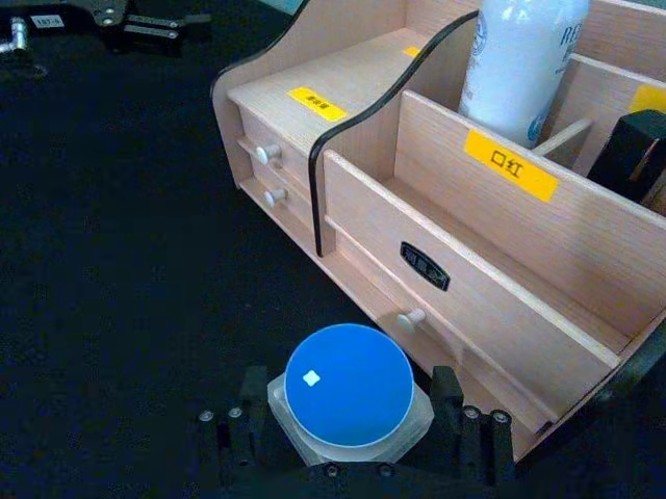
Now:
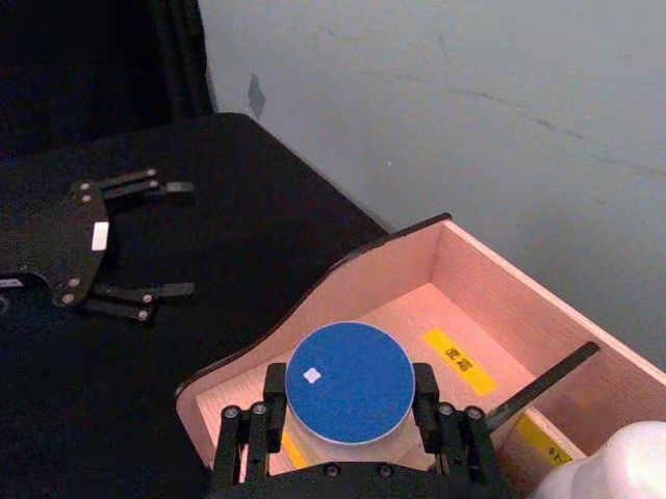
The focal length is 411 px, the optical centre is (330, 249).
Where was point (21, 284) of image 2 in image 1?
[62, 24]
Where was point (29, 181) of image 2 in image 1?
hidden
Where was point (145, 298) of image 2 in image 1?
[171, 24]
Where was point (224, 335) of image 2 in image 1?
hidden
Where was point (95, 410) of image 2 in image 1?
[133, 170]
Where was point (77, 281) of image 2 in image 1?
[112, 11]
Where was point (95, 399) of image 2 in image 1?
[131, 165]
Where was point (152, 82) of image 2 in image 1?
out of view
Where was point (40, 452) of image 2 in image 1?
[96, 195]
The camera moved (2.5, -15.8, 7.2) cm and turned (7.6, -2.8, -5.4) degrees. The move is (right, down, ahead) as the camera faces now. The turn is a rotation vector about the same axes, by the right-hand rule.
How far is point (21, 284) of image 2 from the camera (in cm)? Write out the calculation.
Same point in image 1: (62, 24)
Lens distortion: small
Without the rotation = (62, 24) rotated by (-7.6, 2.8, 5.4) degrees = (123, 75)
Parallax in y = 75 - 284 = -209 px
Pixels from centre = 75 - 249 = -174 px
Depth = (focal length · move down - pixels from centre · move ahead) / parallax = (411 · (-15.8) - (-174) · 7.2) / (-209) = (-6493.8 - (-1252.8)) / (-209) = -5241 / (-209) = 25.1 cm
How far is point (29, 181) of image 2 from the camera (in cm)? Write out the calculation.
Same point in image 1: hidden, so can't triangulate
Depth ≈ 55.7 cm
